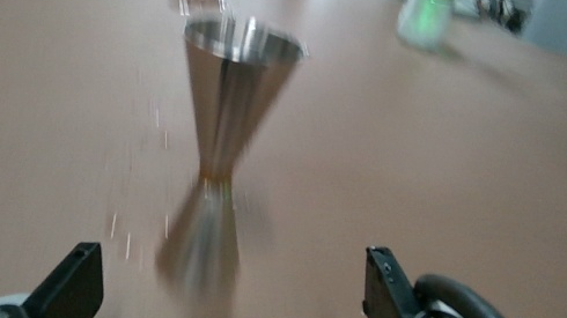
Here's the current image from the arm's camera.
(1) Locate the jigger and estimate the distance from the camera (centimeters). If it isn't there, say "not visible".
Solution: 226,152, 23.3 cm
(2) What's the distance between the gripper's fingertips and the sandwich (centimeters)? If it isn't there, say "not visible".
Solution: not visible
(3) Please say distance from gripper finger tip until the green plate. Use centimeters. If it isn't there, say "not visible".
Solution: not visible
